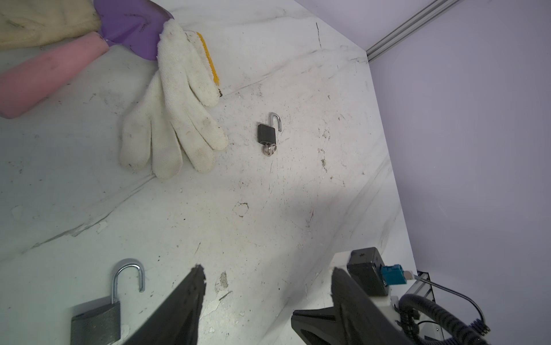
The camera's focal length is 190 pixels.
In image coordinates where x increases rightward, what sign, positive or negative, does the horizontal displacement from the pink roll @ 44,80 to the soiled white knitted glove @ 173,119 have?
=> Positive.
If the wrist camera were aimed at the pink roll @ 44,80, which way should it pan to aim at the soiled white knitted glove @ 173,119, left or right?
=> Right.
